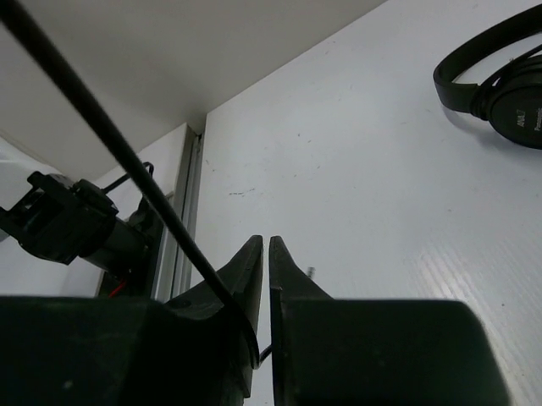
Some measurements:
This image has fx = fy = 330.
<question>Which of these two is further from the camera: point (508, 226), point (157, 18)?</question>
<answer>point (157, 18)</answer>
<question>distance from camera to point (232, 166)? [inches]</question>
<answer>18.2 in</answer>
<question>I need to know which of point (334, 349) and point (287, 80) is farther from the camera.</question>
<answer>point (287, 80)</answer>
<question>How far is point (232, 166) away from point (334, 349)? [inches]</question>
<answer>17.4 in</answer>
<question>Tell me how far it is between point (157, 18) and point (508, 226). [inches]</question>
<answer>21.1 in</answer>
